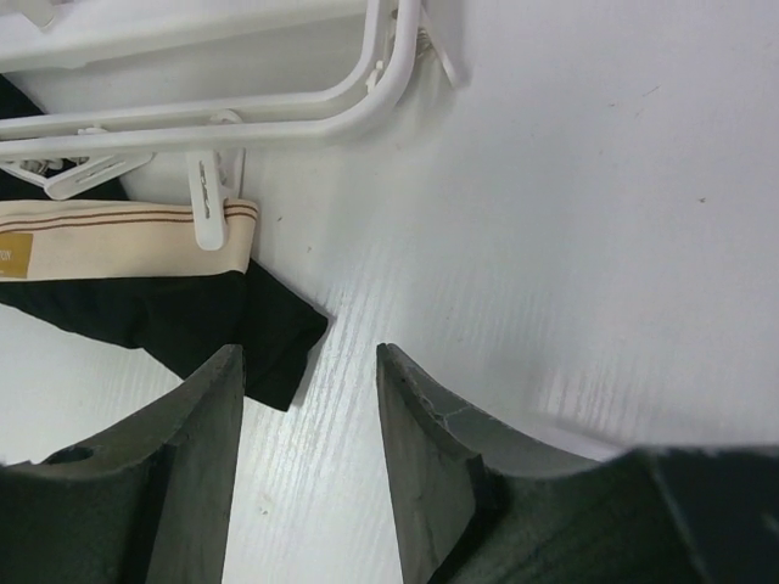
Would you say the white clip at (x=214, y=167) is left or right of the gripper?
Answer:
The white clip at (x=214, y=167)? left.
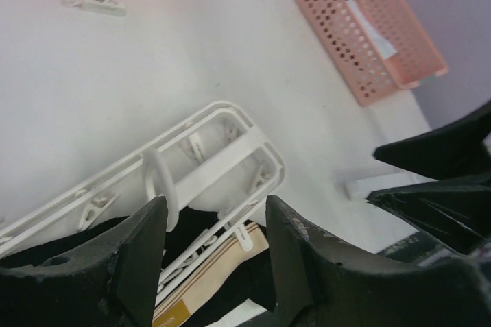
Would you say the white clip at (x=97, y=206) is left or right of the gripper?
Answer:
The white clip at (x=97, y=206)? left.
